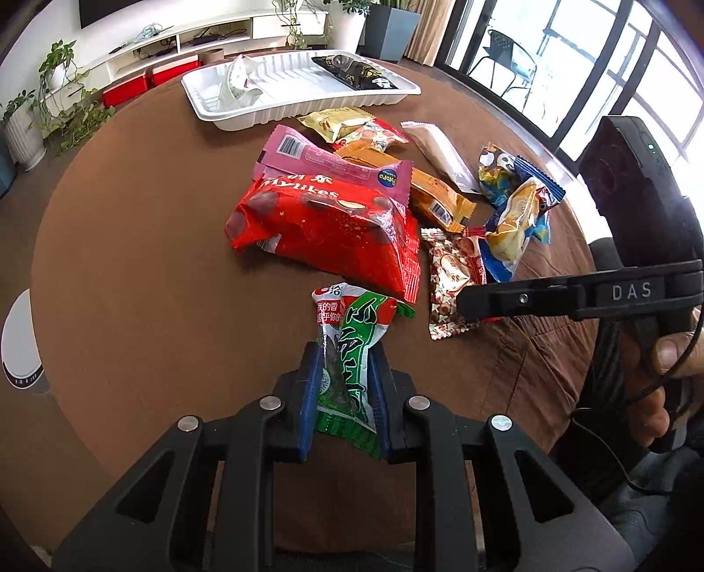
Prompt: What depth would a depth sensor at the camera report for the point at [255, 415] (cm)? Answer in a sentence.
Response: As far as I can tell, the point at [255, 415] is 7.0 cm from the camera.

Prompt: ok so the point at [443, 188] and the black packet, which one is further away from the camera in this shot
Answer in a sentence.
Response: Of the point at [443, 188] and the black packet, the camera is farther from the black packet.

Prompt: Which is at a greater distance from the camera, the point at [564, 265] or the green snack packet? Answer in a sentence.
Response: Seen from the camera, of the point at [564, 265] and the green snack packet the further one is the point at [564, 265].

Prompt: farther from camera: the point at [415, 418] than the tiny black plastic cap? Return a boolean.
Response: I can't see the tiny black plastic cap here.

